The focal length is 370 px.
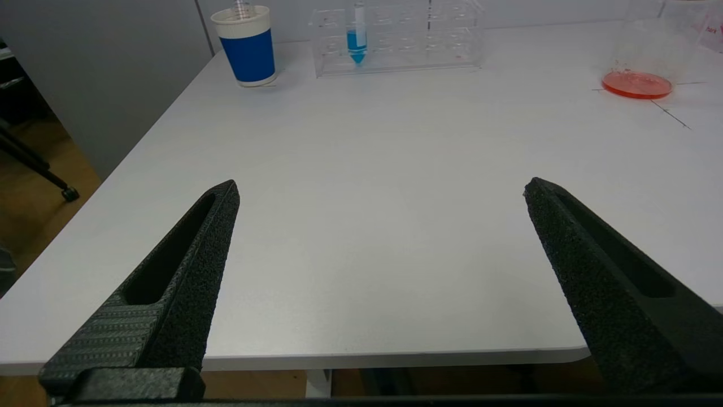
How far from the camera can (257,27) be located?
46.8 centimetres

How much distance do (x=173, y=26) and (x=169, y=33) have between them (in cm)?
1.7

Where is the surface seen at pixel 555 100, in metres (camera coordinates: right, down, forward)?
(0.231, -0.117, 0.424)

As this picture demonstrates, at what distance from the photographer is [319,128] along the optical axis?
41.7 cm

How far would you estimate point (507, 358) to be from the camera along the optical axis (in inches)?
8.35

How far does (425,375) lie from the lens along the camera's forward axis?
0.229m

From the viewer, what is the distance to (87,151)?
94.4 cm

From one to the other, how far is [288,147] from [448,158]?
0.168 metres

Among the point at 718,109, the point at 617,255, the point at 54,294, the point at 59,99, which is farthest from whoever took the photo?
the point at 59,99

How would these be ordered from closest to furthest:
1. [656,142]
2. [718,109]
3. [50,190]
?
[656,142] → [718,109] → [50,190]

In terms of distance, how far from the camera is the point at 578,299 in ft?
0.299

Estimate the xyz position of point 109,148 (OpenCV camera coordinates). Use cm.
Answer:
(-64.1, -13.5, 93.2)

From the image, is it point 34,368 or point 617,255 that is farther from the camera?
point 34,368

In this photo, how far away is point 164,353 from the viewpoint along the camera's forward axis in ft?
0.236

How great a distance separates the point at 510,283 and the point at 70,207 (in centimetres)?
193.8

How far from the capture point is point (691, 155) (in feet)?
1.085

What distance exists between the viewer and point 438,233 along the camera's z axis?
28.3 cm

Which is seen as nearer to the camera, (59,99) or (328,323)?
(328,323)

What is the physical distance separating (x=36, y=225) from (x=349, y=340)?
1.900m

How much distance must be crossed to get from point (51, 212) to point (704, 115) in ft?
6.916

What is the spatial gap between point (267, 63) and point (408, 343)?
431mm

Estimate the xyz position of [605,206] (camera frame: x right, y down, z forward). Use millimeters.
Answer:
(199, 5, 290)

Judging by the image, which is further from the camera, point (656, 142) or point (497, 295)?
point (656, 142)
